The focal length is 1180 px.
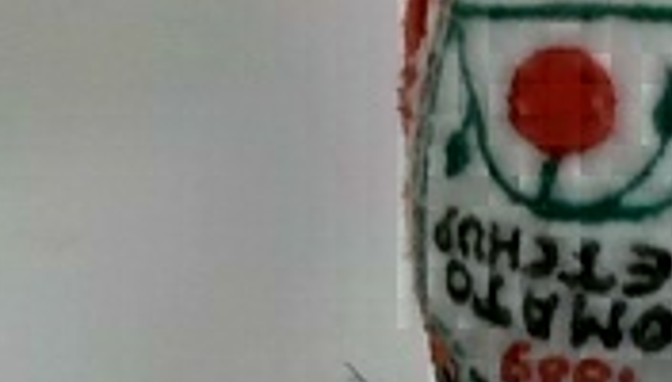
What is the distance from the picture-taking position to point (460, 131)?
133 millimetres

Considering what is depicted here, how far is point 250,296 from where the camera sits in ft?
1.03

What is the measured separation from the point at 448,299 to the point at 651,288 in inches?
0.95

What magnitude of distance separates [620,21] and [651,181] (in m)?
0.02

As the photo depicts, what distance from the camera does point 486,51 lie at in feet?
0.42

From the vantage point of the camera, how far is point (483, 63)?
12.9cm

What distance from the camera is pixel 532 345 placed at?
0.443ft

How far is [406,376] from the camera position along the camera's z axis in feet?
1.00

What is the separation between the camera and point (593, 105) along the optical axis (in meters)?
0.12

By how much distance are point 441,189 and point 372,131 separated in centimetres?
17.6

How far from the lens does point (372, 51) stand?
0.31 m

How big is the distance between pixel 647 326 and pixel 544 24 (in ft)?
0.12

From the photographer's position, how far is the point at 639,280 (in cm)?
12.9

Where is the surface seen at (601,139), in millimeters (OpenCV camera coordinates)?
(29, -6, 126)

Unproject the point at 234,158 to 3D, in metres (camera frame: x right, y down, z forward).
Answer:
(-0.027, -0.009, 0.317)

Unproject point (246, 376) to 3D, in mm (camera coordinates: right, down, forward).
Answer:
(-23, 49, 311)

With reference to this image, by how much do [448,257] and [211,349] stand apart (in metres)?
0.18
